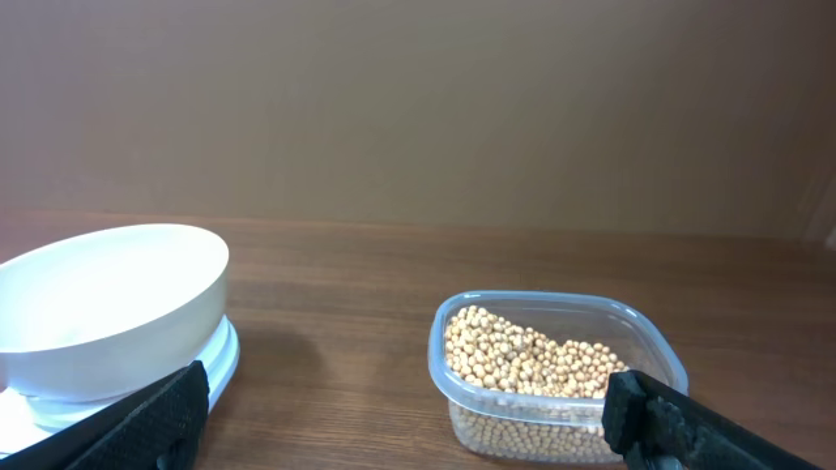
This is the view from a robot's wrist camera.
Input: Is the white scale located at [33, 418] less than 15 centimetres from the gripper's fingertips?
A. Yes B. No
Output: B
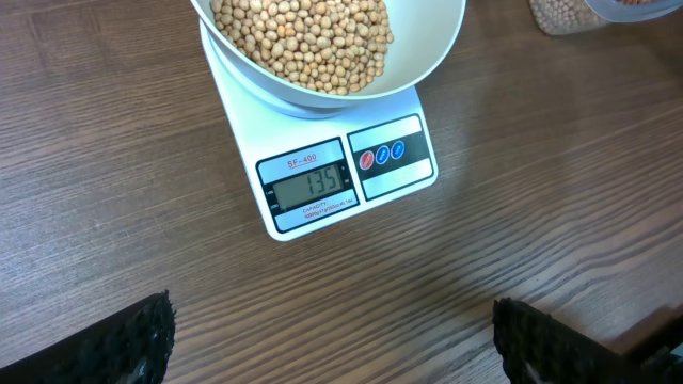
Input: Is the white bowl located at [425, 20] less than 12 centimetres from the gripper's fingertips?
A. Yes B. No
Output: B
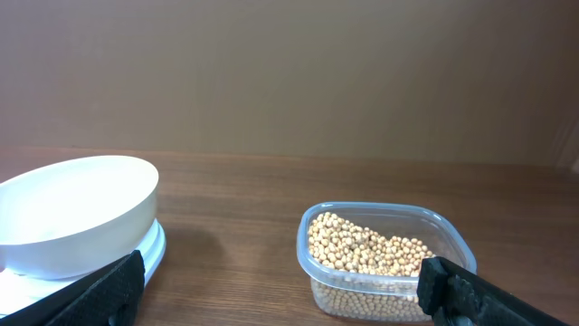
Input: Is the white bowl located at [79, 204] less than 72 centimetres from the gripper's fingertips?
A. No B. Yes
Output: B
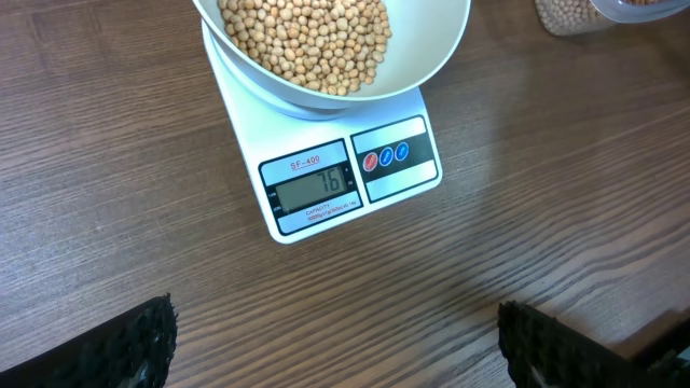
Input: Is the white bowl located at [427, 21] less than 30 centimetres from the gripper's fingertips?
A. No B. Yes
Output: B
